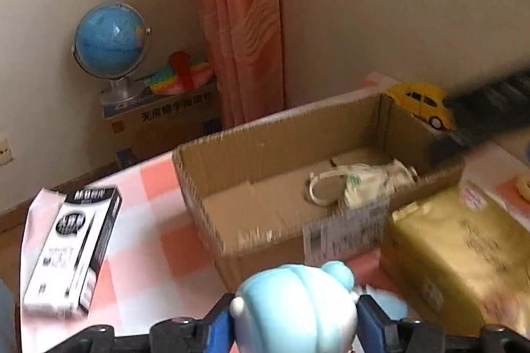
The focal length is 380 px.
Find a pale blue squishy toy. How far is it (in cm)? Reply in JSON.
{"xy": [298, 324], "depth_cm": 11.6}
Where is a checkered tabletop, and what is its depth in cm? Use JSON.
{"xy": [150, 237], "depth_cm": 35.3}
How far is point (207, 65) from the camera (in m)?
1.04
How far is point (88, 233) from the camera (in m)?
0.33
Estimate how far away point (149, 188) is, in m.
0.40
